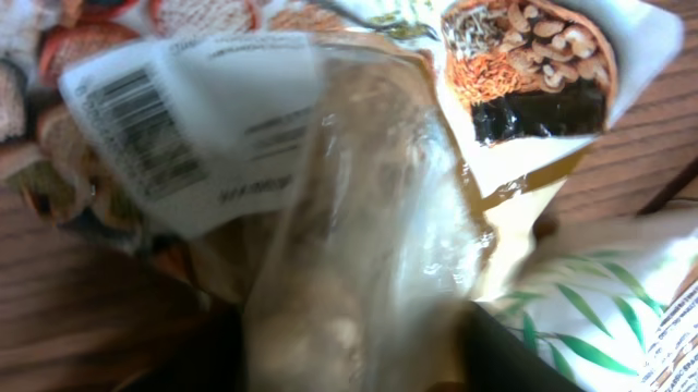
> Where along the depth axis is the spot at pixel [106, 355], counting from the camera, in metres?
about 0.112 metres
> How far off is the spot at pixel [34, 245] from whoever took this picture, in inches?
about 4.1 inches
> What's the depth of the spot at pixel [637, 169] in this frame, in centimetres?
about 15.9 centimetres
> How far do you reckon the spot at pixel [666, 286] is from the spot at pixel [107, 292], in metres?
about 0.161 metres
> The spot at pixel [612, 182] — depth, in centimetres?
about 15.6 centimetres
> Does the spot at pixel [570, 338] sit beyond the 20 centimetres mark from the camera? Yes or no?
no
